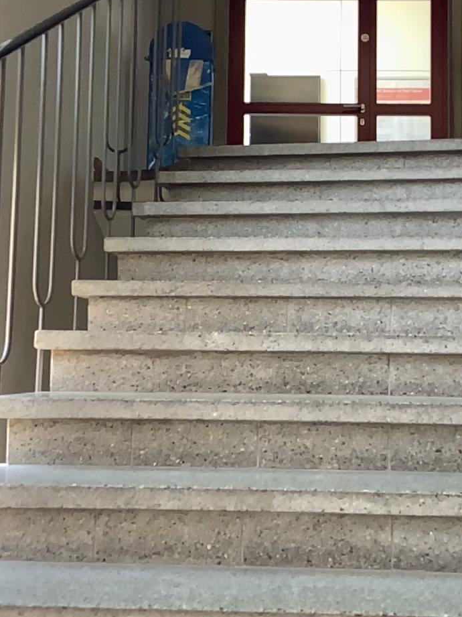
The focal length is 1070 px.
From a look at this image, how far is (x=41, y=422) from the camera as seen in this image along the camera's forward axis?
2632mm

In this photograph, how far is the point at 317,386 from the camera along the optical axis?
2693 mm

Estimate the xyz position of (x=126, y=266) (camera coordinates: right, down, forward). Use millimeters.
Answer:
(-324, -131, 3341)

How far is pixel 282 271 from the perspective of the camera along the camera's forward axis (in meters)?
3.20

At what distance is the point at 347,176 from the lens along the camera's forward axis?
13.5 feet

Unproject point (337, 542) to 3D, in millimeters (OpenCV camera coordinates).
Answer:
(217, 473, 2192)

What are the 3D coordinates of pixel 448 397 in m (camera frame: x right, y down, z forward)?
(0.52, 0.21, 2.56)

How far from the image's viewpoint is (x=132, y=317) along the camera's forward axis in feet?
10.4

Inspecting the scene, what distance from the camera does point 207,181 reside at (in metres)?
4.16

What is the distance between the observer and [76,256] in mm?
4173

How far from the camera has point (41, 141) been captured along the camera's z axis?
10.5 ft

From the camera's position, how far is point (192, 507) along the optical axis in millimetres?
2209
